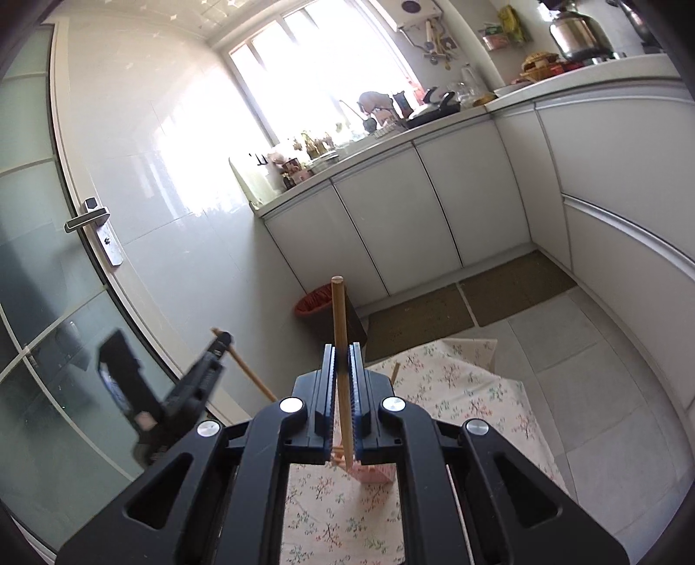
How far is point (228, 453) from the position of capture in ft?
0.200

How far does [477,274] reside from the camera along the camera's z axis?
125.3 cm

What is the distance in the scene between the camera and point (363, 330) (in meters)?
1.298

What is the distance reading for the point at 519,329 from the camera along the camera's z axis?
2.727ft

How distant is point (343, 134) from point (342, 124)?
0.067 metres

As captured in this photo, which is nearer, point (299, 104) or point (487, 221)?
point (487, 221)

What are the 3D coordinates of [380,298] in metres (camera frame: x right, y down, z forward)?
(0.197, 0.059, 1.391)

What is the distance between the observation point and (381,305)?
142.0 centimetres

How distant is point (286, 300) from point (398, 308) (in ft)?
1.895

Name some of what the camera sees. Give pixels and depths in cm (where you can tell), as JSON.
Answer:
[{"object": "pink holder", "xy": [373, 473], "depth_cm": 37.0}, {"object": "flowered table", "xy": [456, 391], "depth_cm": 49.3}, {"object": "chopstick", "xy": [339, 343]}]

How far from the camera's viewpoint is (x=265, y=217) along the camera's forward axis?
1264 millimetres

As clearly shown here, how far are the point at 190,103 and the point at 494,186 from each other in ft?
5.005

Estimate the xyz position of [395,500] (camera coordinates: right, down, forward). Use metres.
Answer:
(0.090, 0.367, 0.346)

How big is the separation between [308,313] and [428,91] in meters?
1.230

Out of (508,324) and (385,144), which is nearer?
(508,324)

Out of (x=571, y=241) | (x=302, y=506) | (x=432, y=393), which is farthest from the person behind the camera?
(x=571, y=241)

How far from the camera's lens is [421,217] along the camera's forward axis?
1152 millimetres

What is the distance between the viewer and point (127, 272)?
17.63 inches
